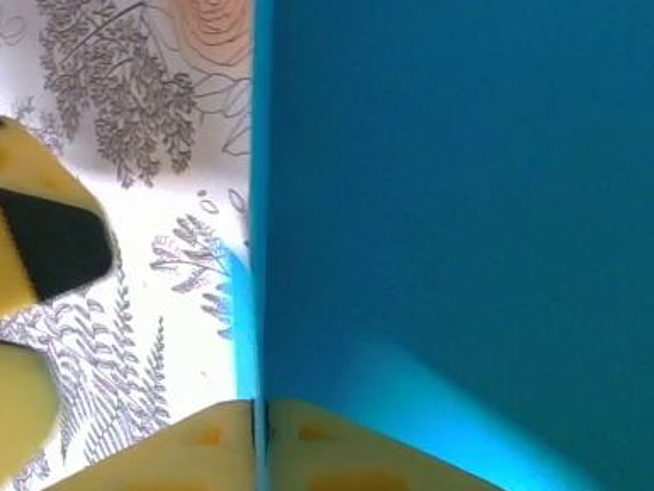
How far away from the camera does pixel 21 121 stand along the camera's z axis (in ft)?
0.686

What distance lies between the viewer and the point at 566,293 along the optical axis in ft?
0.301

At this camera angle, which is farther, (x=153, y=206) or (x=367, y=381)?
(x=153, y=206)

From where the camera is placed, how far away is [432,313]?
0.353 ft

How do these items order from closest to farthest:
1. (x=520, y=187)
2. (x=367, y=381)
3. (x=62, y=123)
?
(x=520, y=187) → (x=367, y=381) → (x=62, y=123)

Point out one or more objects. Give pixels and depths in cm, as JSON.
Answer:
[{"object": "paper", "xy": [518, 114], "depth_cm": 9.0}]

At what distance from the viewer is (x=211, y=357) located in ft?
0.507

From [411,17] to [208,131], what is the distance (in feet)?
0.182

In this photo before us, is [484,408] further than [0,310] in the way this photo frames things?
No

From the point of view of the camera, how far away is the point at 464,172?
0.098 m

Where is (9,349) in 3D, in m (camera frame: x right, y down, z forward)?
(-0.045, 0.015, 0.091)

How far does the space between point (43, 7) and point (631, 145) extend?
0.165 m

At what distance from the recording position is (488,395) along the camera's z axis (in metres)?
0.104

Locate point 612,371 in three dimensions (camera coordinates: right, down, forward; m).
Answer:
(0.036, 0.016, 0.090)

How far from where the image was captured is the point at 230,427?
83mm

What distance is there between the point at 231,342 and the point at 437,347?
5.5 centimetres

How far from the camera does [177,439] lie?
7.9cm

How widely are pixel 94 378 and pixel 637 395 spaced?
0.535ft
